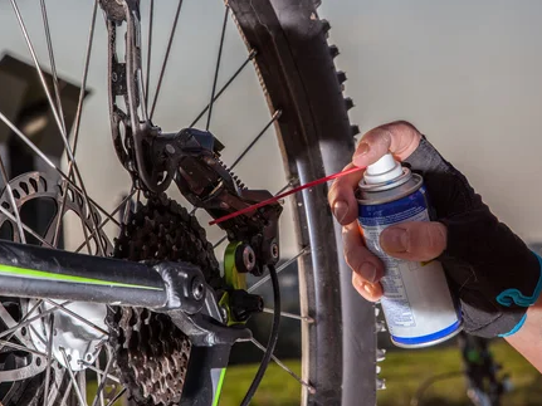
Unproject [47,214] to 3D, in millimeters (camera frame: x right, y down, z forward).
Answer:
(-433, 22, 1542)

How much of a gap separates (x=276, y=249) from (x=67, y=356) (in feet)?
0.85

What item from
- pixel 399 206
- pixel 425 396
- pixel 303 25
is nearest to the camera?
pixel 399 206

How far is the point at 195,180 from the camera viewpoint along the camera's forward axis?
0.84 m

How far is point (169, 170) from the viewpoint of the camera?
825 mm

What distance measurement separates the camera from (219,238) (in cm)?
109

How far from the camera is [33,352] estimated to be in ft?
2.80

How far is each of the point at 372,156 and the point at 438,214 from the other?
0.17 meters

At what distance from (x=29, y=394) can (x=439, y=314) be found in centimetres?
47

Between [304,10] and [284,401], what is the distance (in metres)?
3.07

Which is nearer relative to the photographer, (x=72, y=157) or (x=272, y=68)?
(x=72, y=157)

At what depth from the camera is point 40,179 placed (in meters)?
0.96

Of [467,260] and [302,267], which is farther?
[302,267]

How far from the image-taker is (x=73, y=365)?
0.89 metres

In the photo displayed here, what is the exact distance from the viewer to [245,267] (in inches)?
33.8

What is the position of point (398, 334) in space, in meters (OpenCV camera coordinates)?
(0.13, 0.14, 0.82)

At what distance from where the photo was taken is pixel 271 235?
0.89 m

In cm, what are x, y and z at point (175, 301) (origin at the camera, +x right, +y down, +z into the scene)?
(-9, 9, 74)

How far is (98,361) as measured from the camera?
93 centimetres

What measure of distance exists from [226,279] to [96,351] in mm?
172

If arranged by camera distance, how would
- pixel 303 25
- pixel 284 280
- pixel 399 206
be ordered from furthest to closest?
pixel 284 280 → pixel 303 25 → pixel 399 206

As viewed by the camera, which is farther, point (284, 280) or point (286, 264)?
point (284, 280)

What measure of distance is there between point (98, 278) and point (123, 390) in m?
0.27
